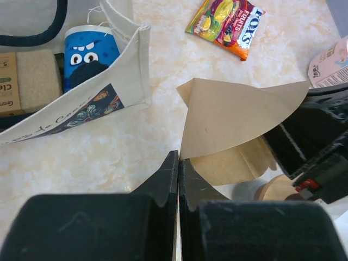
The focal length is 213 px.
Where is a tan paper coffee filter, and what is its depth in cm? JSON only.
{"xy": [234, 114], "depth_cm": 16.3}
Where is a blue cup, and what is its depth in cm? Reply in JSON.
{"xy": [89, 54], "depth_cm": 33.7}
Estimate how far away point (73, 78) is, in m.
0.33
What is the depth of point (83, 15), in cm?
32.0
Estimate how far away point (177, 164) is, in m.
0.12
